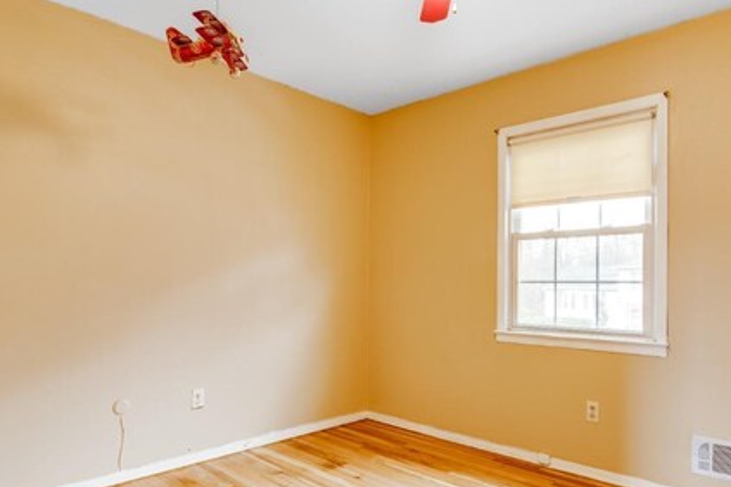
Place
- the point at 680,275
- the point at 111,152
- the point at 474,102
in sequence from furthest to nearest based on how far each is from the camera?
the point at 474,102
the point at 111,152
the point at 680,275

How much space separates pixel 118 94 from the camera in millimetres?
3184

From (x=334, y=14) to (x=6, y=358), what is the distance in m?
2.45

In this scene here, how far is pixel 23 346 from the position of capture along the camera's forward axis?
2770mm

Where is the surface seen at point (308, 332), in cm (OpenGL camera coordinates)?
(-43, -71, -397)

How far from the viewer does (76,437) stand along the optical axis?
113 inches

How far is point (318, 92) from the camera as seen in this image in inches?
160

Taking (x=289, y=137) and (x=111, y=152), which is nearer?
(x=111, y=152)

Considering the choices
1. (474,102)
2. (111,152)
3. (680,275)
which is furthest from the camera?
(474,102)

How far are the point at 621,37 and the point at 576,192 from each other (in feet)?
3.00

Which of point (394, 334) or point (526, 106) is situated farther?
point (394, 334)

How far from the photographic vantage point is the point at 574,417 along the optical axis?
2913 mm

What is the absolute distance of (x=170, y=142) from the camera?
3361mm

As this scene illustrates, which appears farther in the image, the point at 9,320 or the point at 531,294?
the point at 531,294

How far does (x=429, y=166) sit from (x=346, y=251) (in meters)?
1.00

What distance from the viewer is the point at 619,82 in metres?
2.89

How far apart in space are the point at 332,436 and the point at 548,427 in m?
1.64

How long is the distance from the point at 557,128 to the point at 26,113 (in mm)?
2969

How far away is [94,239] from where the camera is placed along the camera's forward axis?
3023mm

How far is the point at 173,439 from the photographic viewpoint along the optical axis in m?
3.22

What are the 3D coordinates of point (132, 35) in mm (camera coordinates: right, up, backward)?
(-1333, 1201, -3247)

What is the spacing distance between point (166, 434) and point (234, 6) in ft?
8.24

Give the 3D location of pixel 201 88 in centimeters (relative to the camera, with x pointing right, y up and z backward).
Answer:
(-103, 99, -351)
